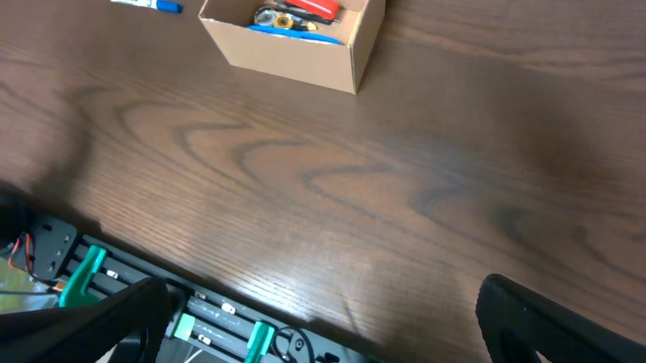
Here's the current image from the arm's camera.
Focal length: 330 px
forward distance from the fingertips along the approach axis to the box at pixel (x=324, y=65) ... 13.3 inches.
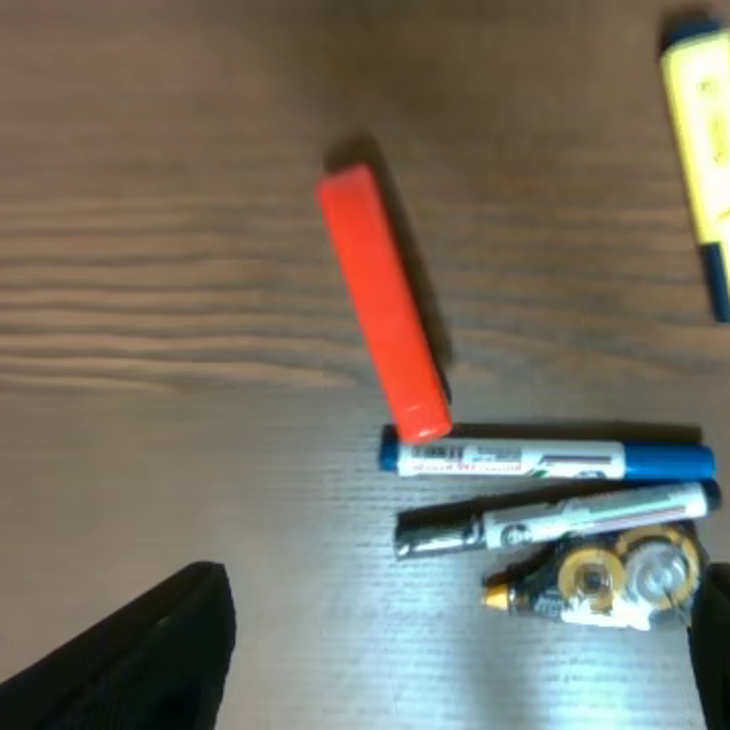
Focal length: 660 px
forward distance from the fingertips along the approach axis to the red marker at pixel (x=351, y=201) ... 6.7 inches.
